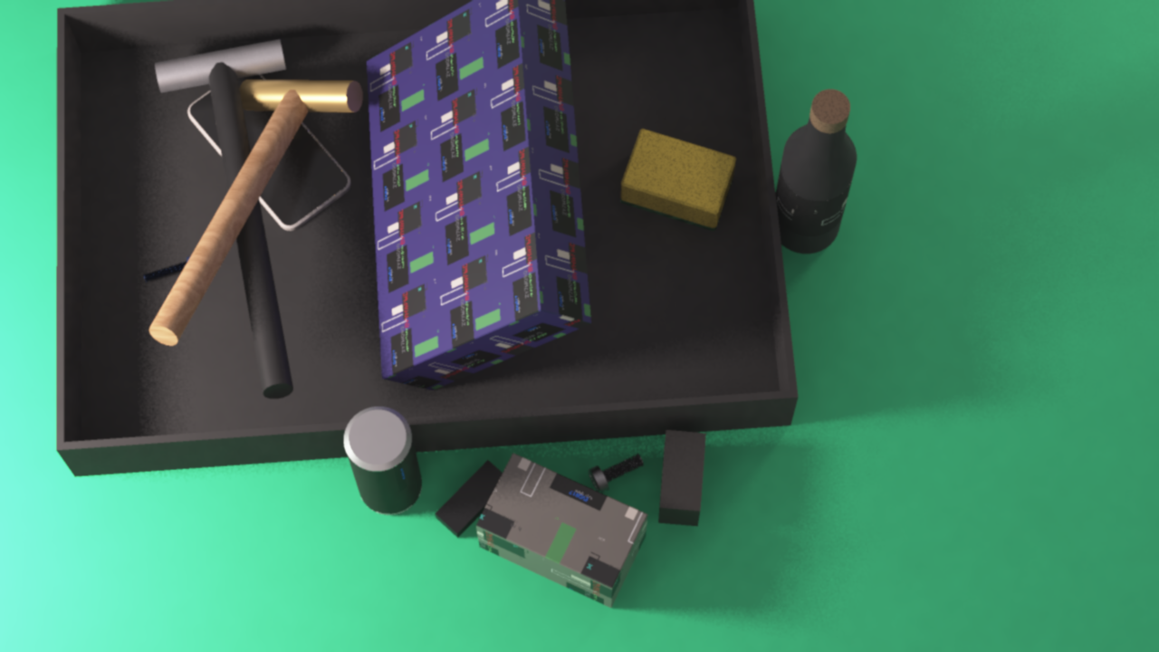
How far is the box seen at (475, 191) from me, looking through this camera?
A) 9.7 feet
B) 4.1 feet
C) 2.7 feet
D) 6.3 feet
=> D)
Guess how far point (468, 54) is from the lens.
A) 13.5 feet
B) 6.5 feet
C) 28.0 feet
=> B)
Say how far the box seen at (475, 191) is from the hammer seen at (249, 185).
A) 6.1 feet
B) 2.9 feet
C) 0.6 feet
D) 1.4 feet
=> C)
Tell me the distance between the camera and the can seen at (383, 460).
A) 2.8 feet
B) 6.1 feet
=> B)
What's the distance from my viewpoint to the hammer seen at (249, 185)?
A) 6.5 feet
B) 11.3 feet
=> A)
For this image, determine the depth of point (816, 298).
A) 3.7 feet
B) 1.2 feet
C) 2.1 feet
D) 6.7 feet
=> D)
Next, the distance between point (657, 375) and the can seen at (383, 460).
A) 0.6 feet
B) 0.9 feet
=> B)
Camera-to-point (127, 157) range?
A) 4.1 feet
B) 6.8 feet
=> B)
